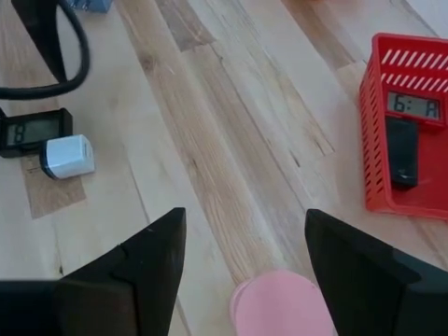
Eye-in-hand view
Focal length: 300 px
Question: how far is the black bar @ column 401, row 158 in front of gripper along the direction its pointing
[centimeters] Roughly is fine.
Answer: 14

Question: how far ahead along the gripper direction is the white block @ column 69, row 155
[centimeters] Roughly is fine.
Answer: 14

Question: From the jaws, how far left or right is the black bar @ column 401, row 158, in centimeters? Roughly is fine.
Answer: 14 to the right

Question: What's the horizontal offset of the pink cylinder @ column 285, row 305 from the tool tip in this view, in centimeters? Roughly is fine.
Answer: 2 to the right

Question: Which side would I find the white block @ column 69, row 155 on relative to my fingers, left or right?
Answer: left

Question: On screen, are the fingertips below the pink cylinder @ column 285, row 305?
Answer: no

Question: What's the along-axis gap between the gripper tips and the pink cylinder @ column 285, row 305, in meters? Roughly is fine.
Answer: 0.01

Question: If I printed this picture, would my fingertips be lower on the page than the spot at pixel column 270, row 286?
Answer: no

